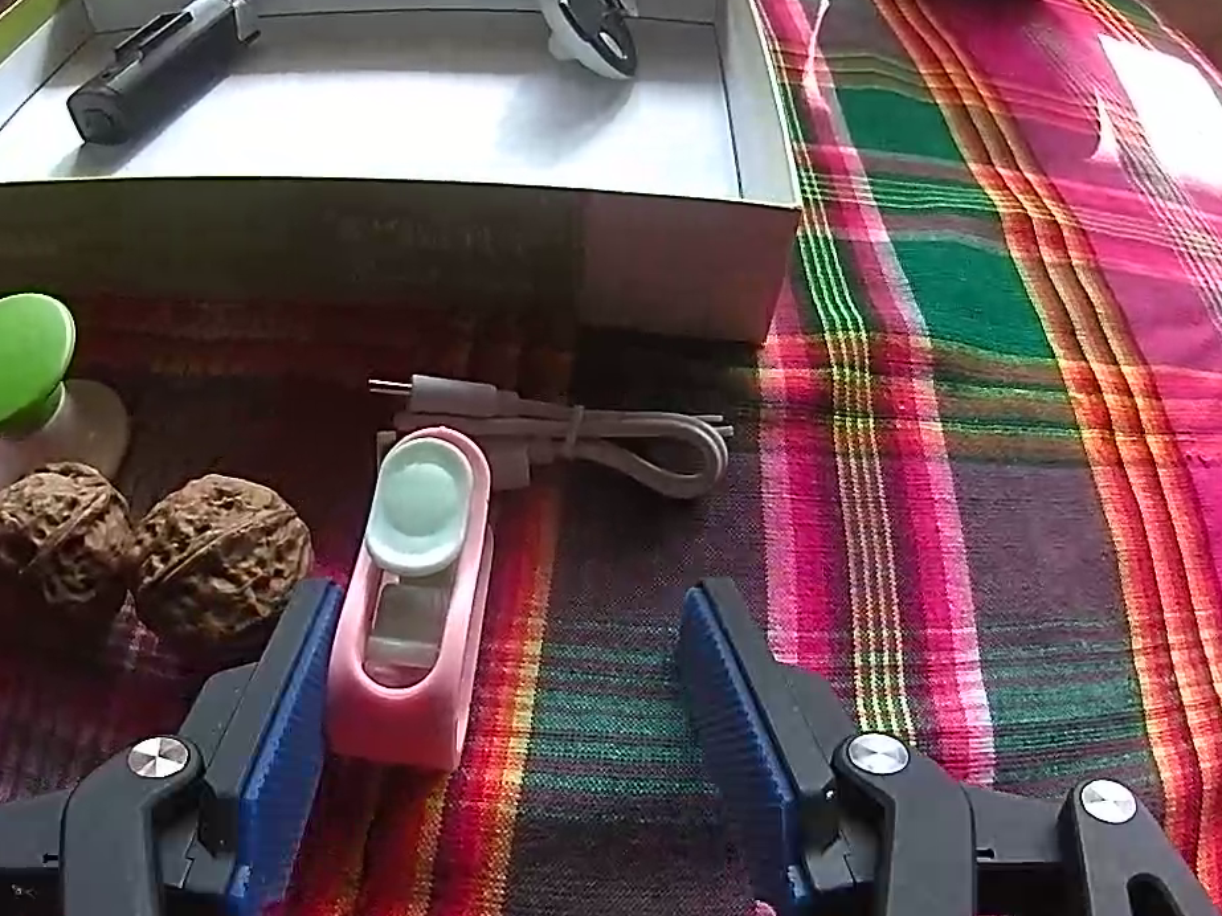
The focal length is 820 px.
Of the two, the pink clip-like gadget and the shallow box @ (x=399, y=142), which one is farther back?
the shallow box
What's the minimum gripper opening that fits around the pink clip-like gadget?
1.9 cm
